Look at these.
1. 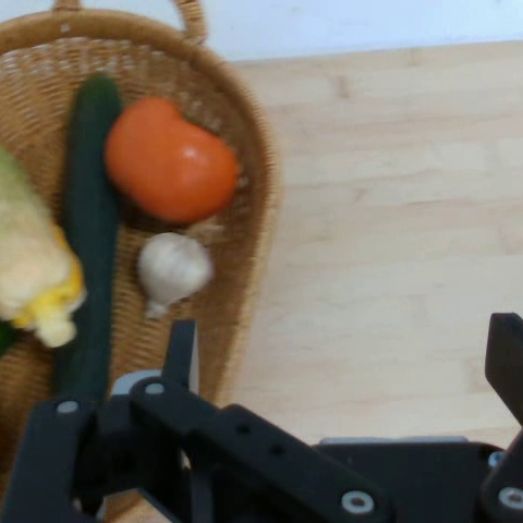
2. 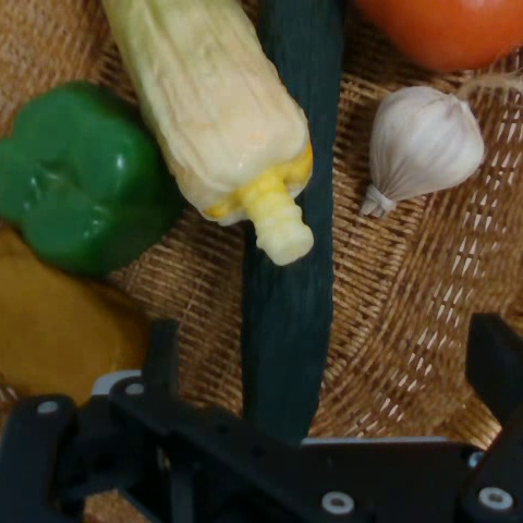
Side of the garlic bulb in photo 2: right.
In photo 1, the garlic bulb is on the left.
